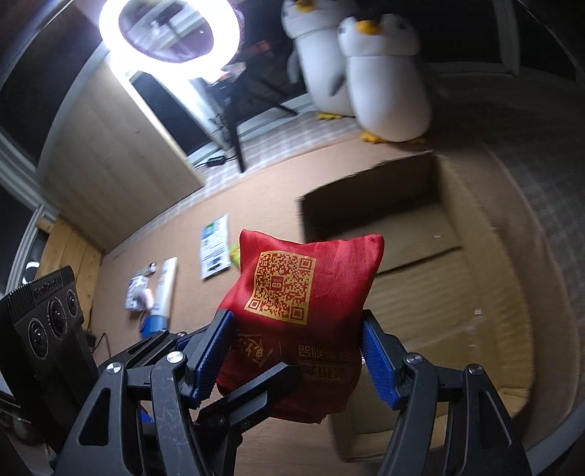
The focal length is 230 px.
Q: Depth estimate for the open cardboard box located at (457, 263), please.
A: 19.3 centimeters
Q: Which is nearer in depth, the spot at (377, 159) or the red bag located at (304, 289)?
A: the red bag located at (304, 289)
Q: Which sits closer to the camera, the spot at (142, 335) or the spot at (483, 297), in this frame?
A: the spot at (483, 297)
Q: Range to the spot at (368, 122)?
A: 28.0 centimeters
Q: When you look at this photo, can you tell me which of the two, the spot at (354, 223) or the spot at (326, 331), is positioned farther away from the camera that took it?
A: the spot at (354, 223)
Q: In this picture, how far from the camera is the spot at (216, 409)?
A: 7.6 centimeters
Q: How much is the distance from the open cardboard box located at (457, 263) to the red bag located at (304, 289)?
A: 18.8 centimeters
